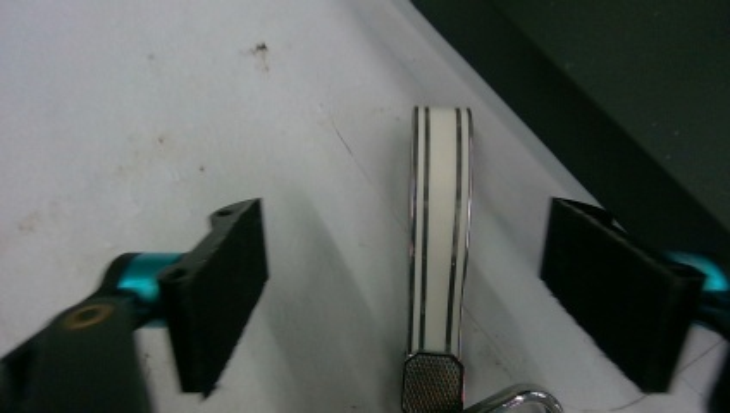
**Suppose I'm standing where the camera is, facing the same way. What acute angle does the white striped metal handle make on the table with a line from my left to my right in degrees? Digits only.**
85

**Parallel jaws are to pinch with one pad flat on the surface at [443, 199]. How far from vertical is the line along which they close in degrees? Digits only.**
7

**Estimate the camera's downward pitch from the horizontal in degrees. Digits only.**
74

